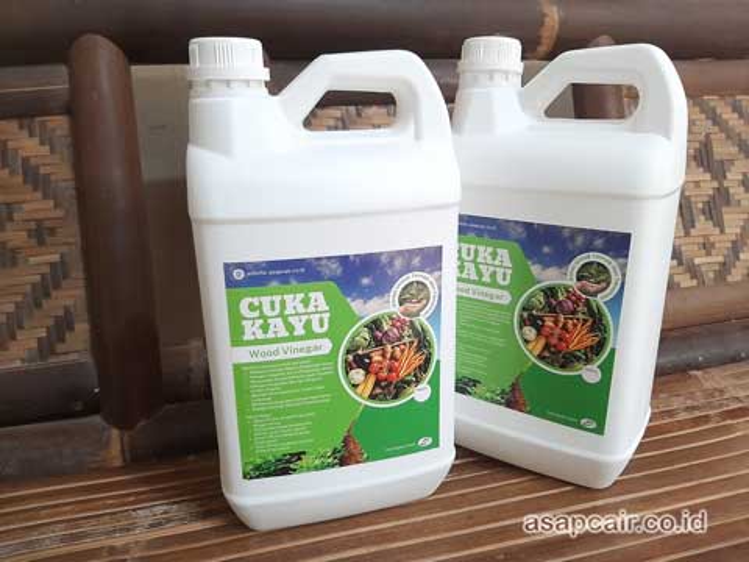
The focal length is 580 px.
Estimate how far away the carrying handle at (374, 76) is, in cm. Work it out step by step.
Endpoints: (276, 99), (444, 100)
Physical size ~ 11.2 cm
Size in pixels = sqrt((444 - 276)**2 + (100 - 99)**2) = 168 px
Depth = focal length * physical size / size in pixels = 580 * 11.2 / 168 = 38.7 cm
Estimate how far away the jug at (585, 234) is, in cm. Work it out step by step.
Endpoints: (585, 47), (560, 480)
Physical size ~ 35.3 cm
Size in pixels = sqrt((585 - 560)**2 + (480 - 47)**2) = 434 px
Depth = focal length * physical size / size in pixels = 580 * 35.3 / 434 = 47.2 cm
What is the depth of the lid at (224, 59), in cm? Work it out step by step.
Endpoints: (188, 67), (269, 69)
Physical size ~ 5.0 cm
Size in pixels = sqrt((269 - 188)**2 + (69 - 67)**2) = 81 px
Depth = focal length * physical size / size in pixels = 580 * 5.0 / 81 = 35.8 cm
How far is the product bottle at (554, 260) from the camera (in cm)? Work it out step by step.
Endpoints: (583, 47), (557, 479)
Physical size ~ 35.2 cm
Size in pixels = sqrt((583 - 557)**2 + (479 - 47)**2) = 433 px
Depth = focal length * physical size / size in pixels = 580 * 35.2 / 433 = 47.2 cm
